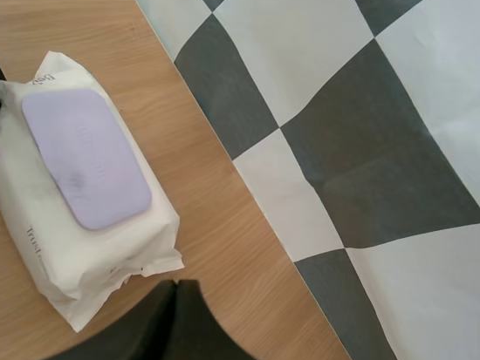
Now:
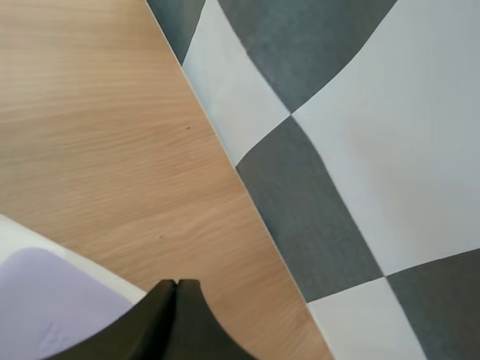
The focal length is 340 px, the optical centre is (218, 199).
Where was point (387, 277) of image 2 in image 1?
[280, 128]
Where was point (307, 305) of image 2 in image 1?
[232, 161]
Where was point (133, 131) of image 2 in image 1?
[88, 29]
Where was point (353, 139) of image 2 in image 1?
[255, 29]
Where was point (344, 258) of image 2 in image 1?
[254, 120]
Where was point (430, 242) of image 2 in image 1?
[301, 94]
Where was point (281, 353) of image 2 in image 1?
[214, 191]
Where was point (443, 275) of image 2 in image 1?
[308, 115]
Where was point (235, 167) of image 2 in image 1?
[173, 62]
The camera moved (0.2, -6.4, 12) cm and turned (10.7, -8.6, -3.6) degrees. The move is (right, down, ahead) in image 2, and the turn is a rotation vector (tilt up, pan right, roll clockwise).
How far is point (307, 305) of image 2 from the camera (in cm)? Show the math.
Same point in image 1: (232, 161)
Lens distortion: small
Without the rotation = (232, 161) rotated by (-10.7, 8.6, 3.6) degrees = (284, 227)
Shift in y = 227 - 305 = -78 px
Pixels from centre = 227 - 199 = 28 px
Depth = (focal length × move down - pixels from centre × move ahead) / shift = (340 × (-6.4) - 28 × 12) / (-78) = (-2176 - 336) / (-78) = -2512 / (-78) = 32.2 cm
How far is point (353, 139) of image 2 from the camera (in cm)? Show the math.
Same point in image 1: (255, 29)
Lens distortion: small
Without the rotation = (255, 29) rotated by (-10.7, 8.6, 3.6) degrees = (312, 103)
Shift in x = 312 - 353 = -41 px
Pixels from centre = 312 - 218 = 94 px
Depth = (focal length × move right - pixels from centre × move ahead) / shift = (340 × 0.2 - 94 × 12) / (-41) = (68 - 1128) / (-41) = -1060 / (-41) = 25.9 cm
